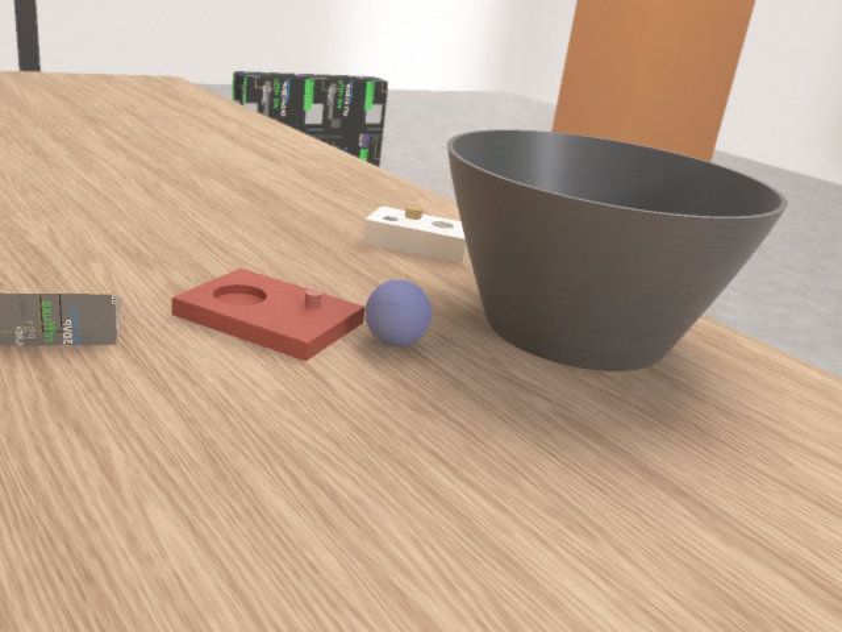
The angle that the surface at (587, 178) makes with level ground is 71°.
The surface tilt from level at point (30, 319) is 90°.
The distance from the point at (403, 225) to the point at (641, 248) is 25.5 centimeters.
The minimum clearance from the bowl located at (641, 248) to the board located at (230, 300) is 7.3 centimeters.
